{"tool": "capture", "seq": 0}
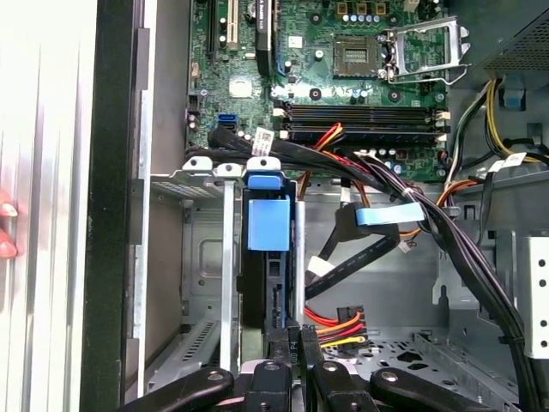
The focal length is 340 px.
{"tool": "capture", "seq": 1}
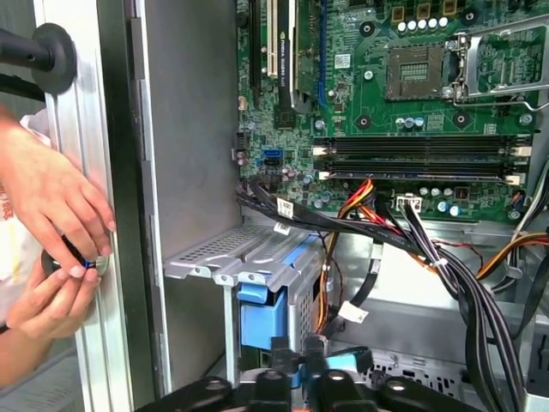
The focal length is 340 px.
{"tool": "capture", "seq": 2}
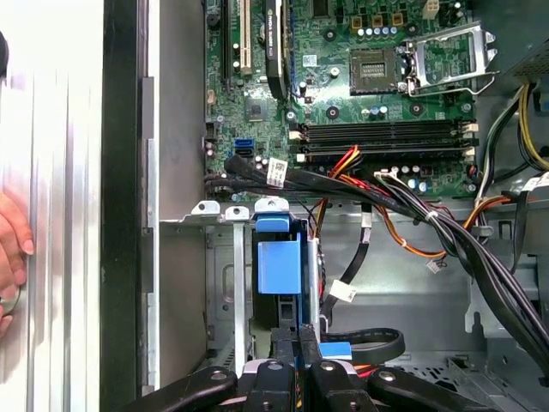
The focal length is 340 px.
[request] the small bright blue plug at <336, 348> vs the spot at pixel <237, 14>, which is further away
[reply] spot at pixel <237, 14>
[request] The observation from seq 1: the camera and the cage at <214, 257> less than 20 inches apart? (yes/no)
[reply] Yes
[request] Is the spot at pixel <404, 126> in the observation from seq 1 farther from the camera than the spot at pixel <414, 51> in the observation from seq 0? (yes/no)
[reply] No
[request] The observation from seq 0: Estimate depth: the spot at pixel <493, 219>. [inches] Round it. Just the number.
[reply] 10
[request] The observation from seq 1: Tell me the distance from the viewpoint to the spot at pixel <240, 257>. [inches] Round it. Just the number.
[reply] 9
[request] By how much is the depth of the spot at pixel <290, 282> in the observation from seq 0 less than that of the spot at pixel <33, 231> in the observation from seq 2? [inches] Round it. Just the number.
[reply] 7
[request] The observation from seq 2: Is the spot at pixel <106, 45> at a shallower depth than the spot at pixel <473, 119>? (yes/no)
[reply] Yes
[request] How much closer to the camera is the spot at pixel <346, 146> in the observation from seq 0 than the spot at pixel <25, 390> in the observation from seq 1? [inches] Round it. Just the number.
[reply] 24
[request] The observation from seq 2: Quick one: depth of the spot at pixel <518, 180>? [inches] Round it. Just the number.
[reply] 12
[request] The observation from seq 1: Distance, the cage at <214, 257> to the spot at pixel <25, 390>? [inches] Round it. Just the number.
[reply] 41
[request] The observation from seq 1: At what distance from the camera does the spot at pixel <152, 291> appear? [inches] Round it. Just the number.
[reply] 8
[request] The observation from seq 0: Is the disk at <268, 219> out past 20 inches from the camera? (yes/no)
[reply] No
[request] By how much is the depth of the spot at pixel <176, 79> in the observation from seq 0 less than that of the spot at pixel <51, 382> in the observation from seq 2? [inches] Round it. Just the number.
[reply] 2
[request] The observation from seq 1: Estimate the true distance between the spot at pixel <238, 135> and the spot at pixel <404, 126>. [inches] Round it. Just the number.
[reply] 6
